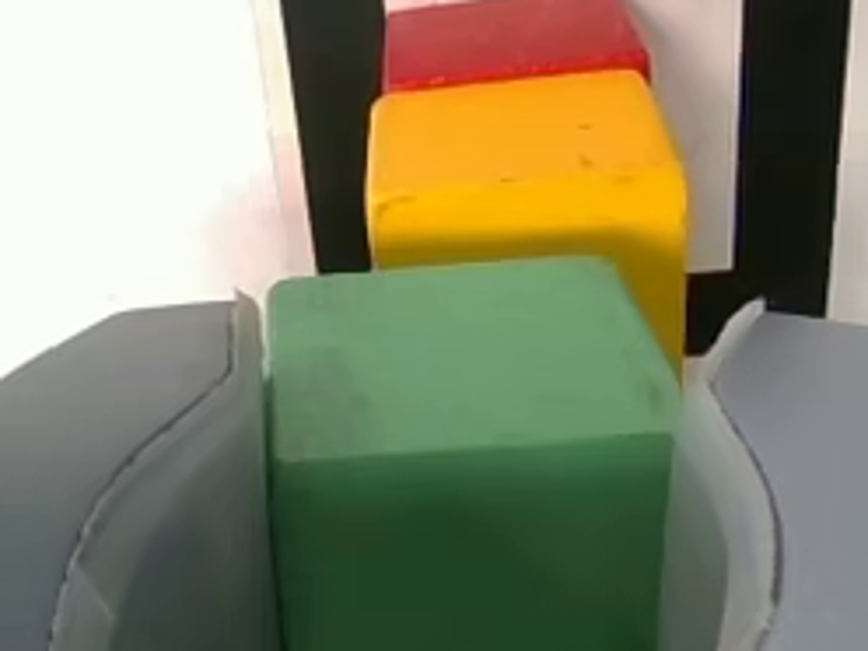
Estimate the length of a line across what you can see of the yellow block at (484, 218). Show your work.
Actual span ≈ 4.0 cm
Edge pixels: (369, 218), (684, 218)
Apparent span = 684 - 369 = 315 px
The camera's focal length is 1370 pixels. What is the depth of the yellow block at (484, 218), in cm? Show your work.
Distance from the camera = focal length * actual span / apparent span = 1370 * 4.0 / 315 = 17.4 cm
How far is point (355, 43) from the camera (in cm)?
24.4
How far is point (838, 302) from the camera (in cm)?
26.3
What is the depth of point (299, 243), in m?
0.265
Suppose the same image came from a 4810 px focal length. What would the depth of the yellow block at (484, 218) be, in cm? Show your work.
Distance from the camera = focal length * actual span / apparent span = 4810 * 4.0 / 315 = 61.1 cm
